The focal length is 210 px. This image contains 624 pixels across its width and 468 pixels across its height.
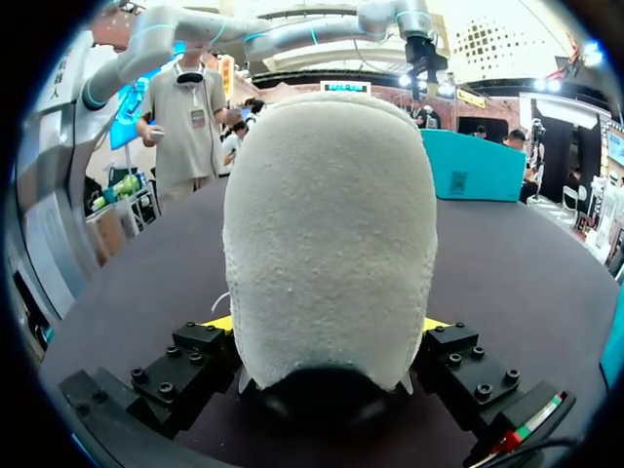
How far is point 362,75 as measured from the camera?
4.803 meters

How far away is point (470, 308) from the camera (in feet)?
0.430

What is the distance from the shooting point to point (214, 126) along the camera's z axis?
0.844 meters

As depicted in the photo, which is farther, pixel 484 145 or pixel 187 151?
pixel 187 151

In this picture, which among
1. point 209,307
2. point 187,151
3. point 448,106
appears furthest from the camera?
point 448,106

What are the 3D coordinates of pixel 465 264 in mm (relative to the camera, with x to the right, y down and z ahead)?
(148, 27, 181)

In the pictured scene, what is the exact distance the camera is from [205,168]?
0.843 m

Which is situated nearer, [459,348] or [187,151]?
[459,348]

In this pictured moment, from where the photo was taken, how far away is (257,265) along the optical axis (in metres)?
0.053

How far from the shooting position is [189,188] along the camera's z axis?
0.806 meters

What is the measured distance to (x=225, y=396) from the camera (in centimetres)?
8.3

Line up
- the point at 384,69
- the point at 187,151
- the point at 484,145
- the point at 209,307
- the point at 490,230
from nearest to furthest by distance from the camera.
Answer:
the point at 209,307 → the point at 490,230 → the point at 484,145 → the point at 187,151 → the point at 384,69

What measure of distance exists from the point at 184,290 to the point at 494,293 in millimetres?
299

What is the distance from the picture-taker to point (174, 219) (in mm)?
345

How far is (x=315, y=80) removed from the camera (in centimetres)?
500.0

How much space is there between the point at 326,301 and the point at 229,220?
0.036m

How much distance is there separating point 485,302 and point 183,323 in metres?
0.256

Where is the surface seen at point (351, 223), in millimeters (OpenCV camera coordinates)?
(6, -4, 50)

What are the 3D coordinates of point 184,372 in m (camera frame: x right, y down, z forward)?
(-0.046, 0.044, 0.044)

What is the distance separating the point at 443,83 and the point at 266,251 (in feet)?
22.023

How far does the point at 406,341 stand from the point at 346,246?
1.42 inches

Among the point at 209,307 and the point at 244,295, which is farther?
the point at 209,307

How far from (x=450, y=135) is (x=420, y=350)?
383mm
